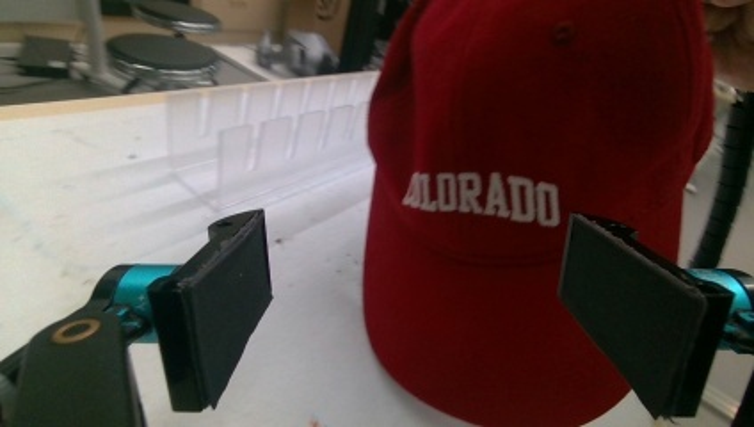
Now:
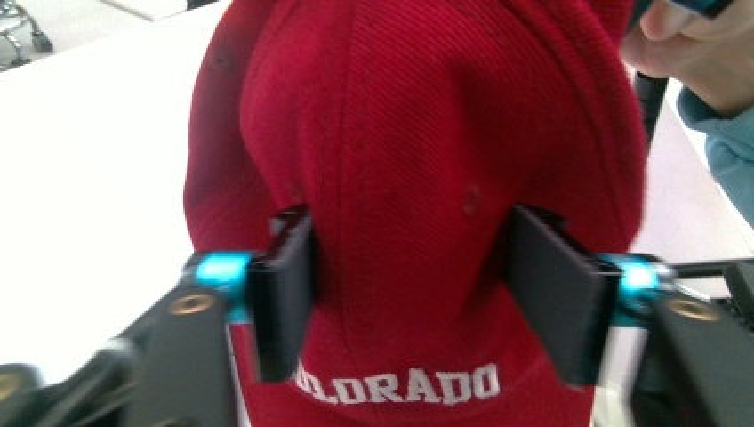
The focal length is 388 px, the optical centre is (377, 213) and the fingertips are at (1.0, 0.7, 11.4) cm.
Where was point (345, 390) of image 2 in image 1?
[444, 190]
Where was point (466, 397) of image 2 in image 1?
[530, 217]
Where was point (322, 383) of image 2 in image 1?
[430, 180]
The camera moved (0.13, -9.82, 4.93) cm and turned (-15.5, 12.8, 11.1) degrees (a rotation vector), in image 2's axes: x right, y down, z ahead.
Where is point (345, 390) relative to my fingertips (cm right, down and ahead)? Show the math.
Match in image 1: (444, 190)
Lens distortion: small
With the camera's turn undone = (444, 190) rotated by (15.5, -12.8, -11.1) degrees = (341, 77)
Shift in y = 77 - 390 = -313 px
Pixels from centre = 77 - 213 = -136 px
Depth = (focal length * move down - pixels from centre * move ahead) / shift = (388 * (-9.82) - (-136) * 4.93) / (-313) = (-3810.16 - (-670.48)) / (-313) = -3139.68 / (-313) = 10.0 cm
Right of the camera = (x - centre x) * depth / focal length = (345 - 377) * 10.0 / 388 = -0.8 cm
Down from the camera = (y - centre y) * depth / focal length = (390 - 213) * 10.0 / 388 = 4.6 cm
Offset = (right, down, depth) - fingertips = (-0.8, 4.6, 10.0) - (1.0, 0.7, 11.4) = (-1.8, 3.9, -1.4) cm
If I closed now, would that point be between the fingertips? no
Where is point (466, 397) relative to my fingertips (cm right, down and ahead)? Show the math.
Match in image 1: (530, 217)
Lens distortion: small
With the camera's turn undone = (530, 217) rotated by (15.5, -12.8, -11.1) degrees = (429, 92)
Shift in y = 92 - 397 = -305 px
Pixels from centre = 92 - 213 = -121 px
Depth = (focal length * move down - pixels from centre * move ahead) / shift = (388 * (-9.82) - (-121) * 4.93) / (-305) = (-3810.16 - (-596.53)) / (-305) = -3213.63 / (-305) = 10.5 cm
Right of the camera = (x - centre x) * depth / focal length = (466 - 377) * 10.5 / 388 = 2.4 cm
Down from the camera = (y - centre y) * depth / focal length = (397 - 213) * 10.5 / 388 = 5.0 cm
Offset = (right, down, depth) - fingertips = (2.4, 5.0, 10.5) - (1.0, 0.7, 11.4) = (1.4, 4.3, -0.9) cm
If I closed now, would that point be between the fingertips? no
